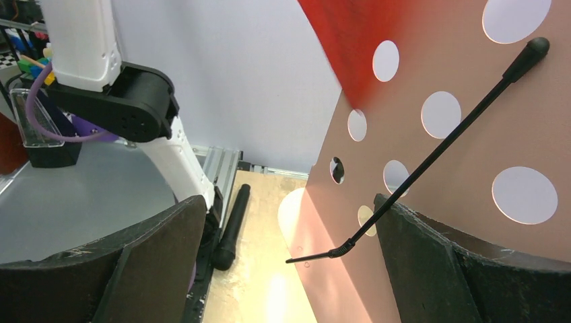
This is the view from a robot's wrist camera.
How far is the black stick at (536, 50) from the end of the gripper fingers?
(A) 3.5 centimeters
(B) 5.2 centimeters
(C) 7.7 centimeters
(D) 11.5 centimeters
(D) 11.5 centimeters
